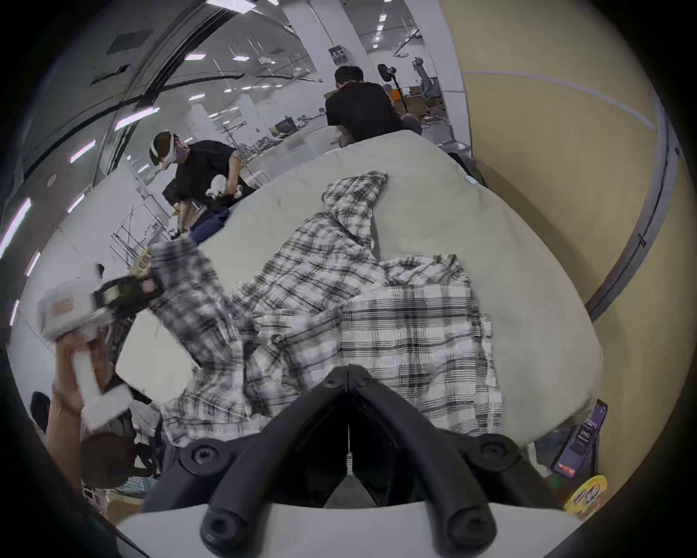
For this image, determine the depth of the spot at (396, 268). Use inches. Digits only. 11.7
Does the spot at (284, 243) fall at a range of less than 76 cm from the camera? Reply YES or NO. YES
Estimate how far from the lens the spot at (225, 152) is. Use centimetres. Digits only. 108.3
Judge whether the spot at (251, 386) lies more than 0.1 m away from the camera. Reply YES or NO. YES
